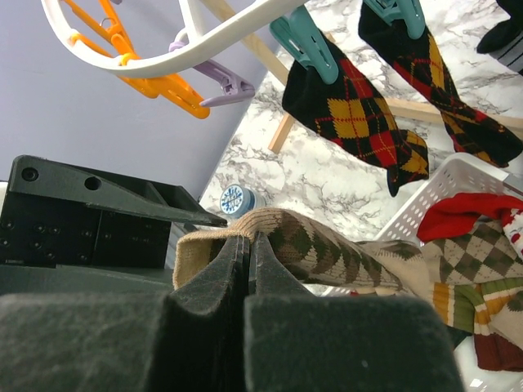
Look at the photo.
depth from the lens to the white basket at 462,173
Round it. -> 41 centimeters.
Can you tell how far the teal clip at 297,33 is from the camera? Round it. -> 19 centimeters.
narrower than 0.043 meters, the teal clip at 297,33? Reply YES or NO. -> YES.
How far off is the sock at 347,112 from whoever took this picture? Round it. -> 25 centimeters.
